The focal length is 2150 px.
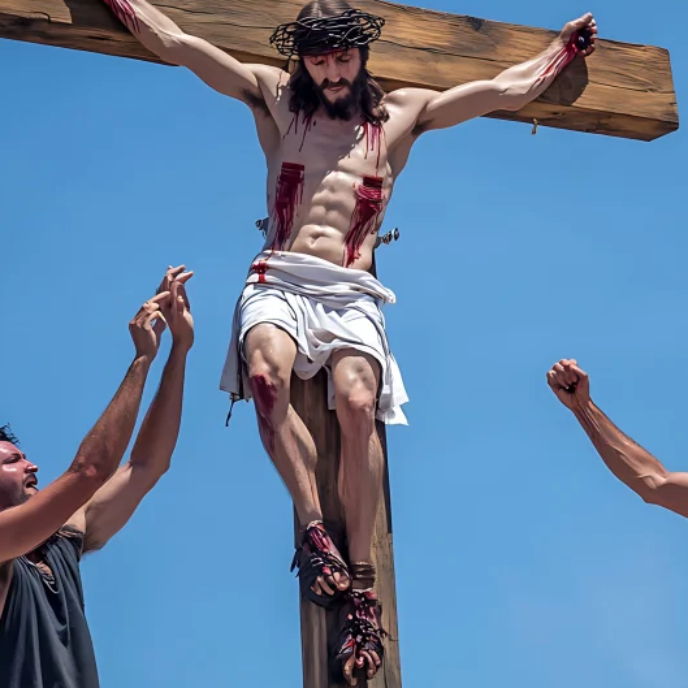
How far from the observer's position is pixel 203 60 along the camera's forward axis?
700cm

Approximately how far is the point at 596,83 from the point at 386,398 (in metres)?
1.66

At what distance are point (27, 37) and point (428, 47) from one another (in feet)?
4.73

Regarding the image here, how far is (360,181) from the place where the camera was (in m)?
7.03

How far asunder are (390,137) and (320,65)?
1.12ft

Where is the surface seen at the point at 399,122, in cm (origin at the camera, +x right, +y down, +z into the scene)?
(19, -74, 720)

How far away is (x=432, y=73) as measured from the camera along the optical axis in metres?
7.46

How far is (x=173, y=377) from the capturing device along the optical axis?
6.66 meters

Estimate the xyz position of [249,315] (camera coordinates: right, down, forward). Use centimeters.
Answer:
(-30, -9, 678)

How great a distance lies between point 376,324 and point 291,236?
397 mm

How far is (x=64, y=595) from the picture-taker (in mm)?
6341

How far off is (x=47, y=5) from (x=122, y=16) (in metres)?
0.25

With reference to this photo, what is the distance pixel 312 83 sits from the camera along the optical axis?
7.05 meters

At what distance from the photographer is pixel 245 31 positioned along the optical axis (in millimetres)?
7169

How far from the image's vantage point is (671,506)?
25.0 ft

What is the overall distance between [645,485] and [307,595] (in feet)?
5.08

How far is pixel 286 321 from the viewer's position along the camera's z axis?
676 cm

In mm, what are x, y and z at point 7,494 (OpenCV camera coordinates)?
(-1003, 450, 6442)
